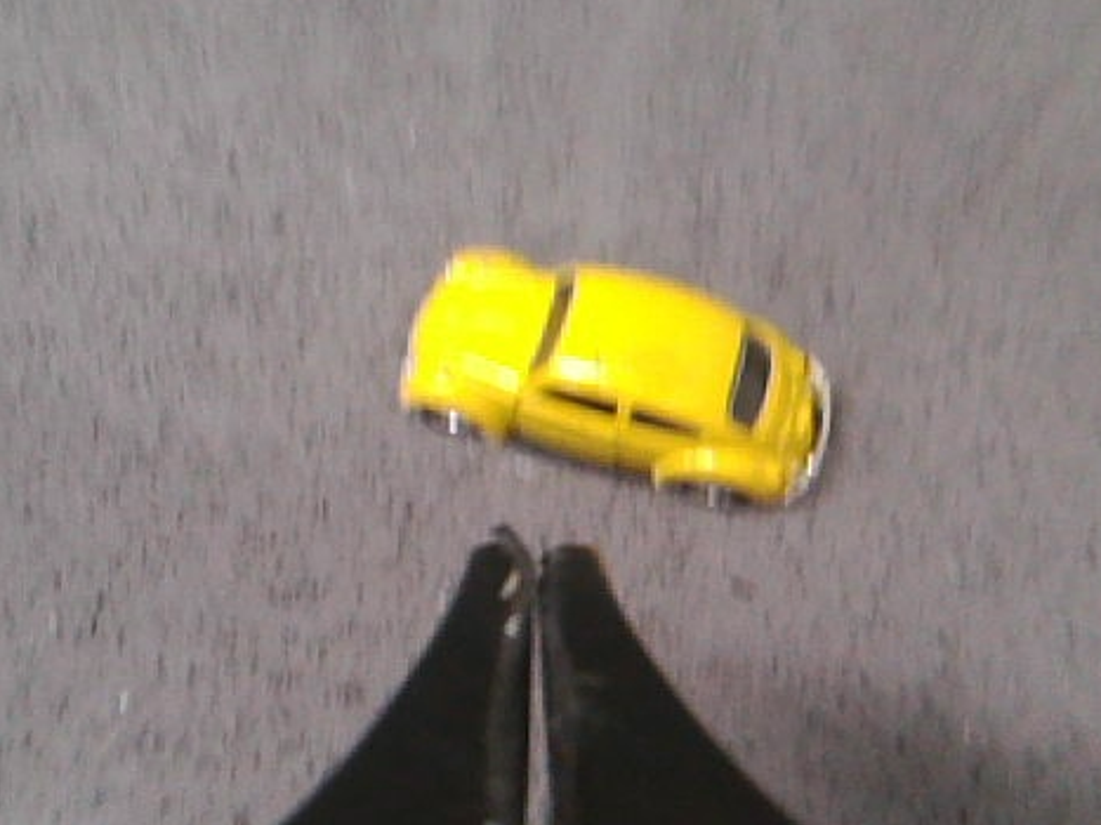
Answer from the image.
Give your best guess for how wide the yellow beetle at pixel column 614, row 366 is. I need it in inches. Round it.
2 inches
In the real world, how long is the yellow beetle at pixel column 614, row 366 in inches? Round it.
4 inches
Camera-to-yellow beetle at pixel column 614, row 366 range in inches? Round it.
11 inches
